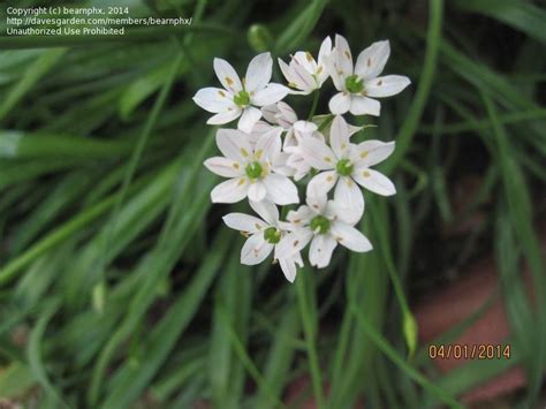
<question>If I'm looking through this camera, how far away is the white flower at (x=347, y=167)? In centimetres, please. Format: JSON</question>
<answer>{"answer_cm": 18.4}</answer>
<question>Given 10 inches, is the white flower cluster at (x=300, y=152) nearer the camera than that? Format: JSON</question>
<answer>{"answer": true}</answer>
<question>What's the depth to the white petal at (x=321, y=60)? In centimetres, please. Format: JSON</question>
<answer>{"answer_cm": 18.5}</answer>
